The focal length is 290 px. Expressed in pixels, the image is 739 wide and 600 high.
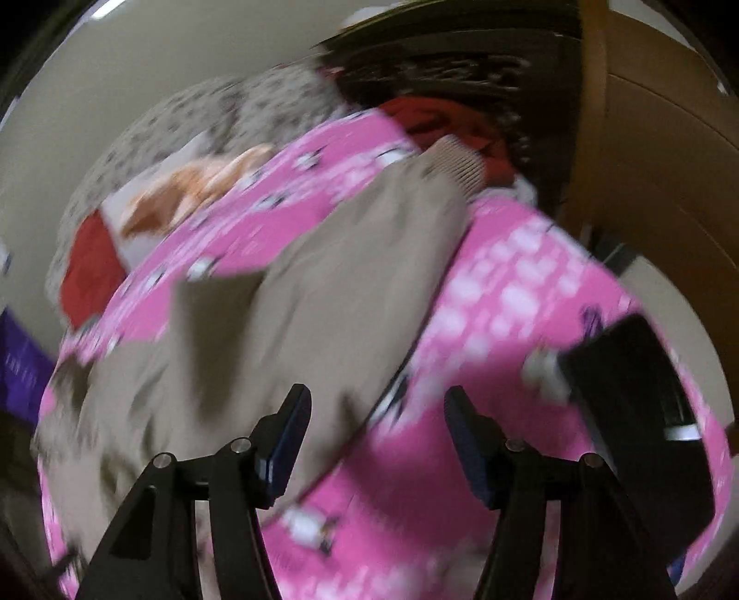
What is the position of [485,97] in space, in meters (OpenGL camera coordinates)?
(0.211, 0.414, -0.390)

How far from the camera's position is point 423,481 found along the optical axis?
0.125 m

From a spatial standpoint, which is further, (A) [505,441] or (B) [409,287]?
(B) [409,287]

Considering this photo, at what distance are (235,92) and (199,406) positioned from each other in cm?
87.2

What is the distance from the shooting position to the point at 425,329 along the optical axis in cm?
16.2

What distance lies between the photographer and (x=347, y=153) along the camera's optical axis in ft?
1.089

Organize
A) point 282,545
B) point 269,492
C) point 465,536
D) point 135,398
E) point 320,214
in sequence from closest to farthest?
1. point 269,492
2. point 465,536
3. point 282,545
4. point 135,398
5. point 320,214

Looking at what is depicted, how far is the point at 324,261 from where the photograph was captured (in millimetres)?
204

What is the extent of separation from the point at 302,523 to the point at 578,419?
170mm

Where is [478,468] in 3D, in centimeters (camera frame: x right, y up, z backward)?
(3.1, -4.5, -7.2)

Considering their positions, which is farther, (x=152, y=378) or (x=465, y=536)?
(x=152, y=378)

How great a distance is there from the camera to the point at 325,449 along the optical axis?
14.7 cm

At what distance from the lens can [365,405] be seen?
152mm

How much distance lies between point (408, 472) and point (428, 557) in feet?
0.165

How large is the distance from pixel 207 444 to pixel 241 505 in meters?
0.121

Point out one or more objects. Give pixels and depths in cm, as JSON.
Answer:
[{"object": "khaki jacket", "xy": [324, 286], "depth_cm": 19.4}, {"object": "pink penguin blanket", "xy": [508, 296], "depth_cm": 15.0}]

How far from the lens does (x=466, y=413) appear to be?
9.1 cm

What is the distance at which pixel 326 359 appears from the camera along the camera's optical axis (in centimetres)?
16.8
